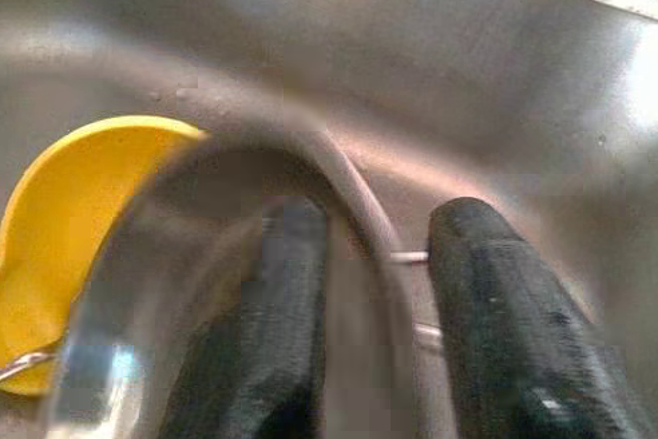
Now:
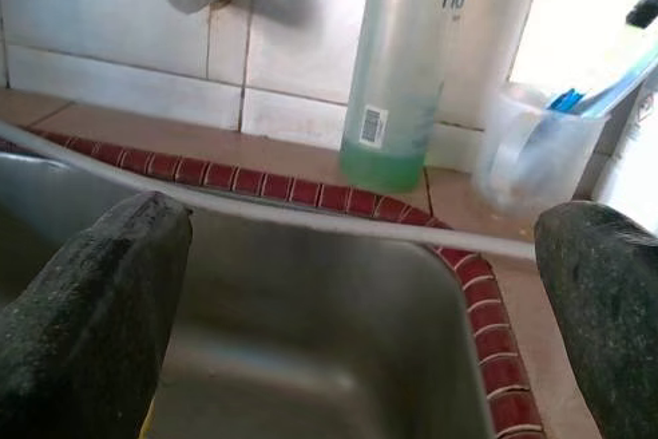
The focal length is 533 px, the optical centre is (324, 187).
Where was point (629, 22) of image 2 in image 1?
out of view
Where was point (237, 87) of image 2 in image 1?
out of view
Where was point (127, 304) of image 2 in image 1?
on the gripper
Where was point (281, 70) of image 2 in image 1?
out of view
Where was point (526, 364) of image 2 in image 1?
out of view
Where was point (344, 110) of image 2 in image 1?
out of view
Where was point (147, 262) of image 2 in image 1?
on the gripper
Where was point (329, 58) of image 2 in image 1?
out of view
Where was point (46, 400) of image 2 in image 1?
on the gripper
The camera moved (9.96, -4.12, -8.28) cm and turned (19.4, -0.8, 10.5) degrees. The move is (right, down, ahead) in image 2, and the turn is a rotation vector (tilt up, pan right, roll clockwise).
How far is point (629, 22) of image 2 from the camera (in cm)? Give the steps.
Same point in image 1: out of view, so can't triangulate
Estimated depth: about 27.8 cm
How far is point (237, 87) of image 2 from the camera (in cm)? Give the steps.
Same point in image 1: out of view, so can't triangulate
Estimated depth: about 40.9 cm
